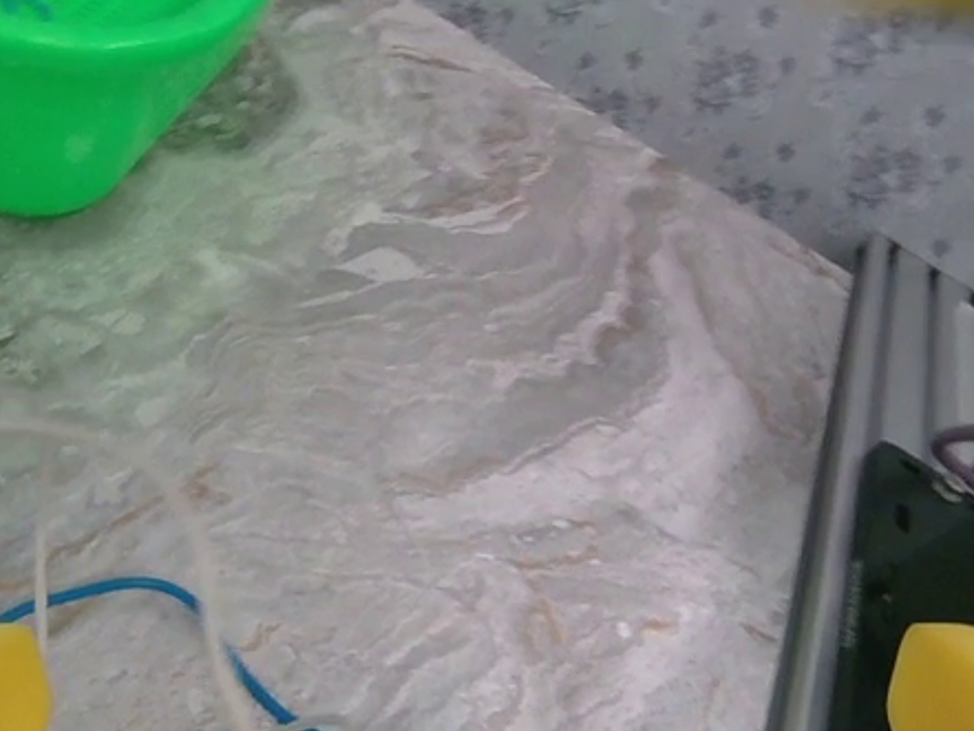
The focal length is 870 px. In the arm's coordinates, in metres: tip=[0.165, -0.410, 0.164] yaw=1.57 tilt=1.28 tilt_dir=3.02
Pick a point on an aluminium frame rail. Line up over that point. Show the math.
Aluminium frame rail: pixel (833, 539)
Where the gripper would land: below the image
Error right in the image: about 0.211 m
Error up in the image: about 0.153 m
Image right, in the arm's axes = (cos(yaw), sin(yaw)) = (cos(1.57), sin(1.57)) = (0.001, 1.000)
Image up, in the arm's axes = (-sin(yaw), cos(yaw)) = (-1.000, 0.001)
Move = error right * image right + error up * image up = 0.211 * (0.001, 1.000) + 0.153 * (-1.000, 0.001) = (-0.153, 0.211) m
New position = tip + move = (0.165, -0.410) + (-0.153, 0.211) = (0.012, -0.199) m
Length of the move = sqrt((-0.153)^2 + 0.211^2) = 0.261 m
Lined up already (within 0.02 m)? 0.261 >= 0.02, so no
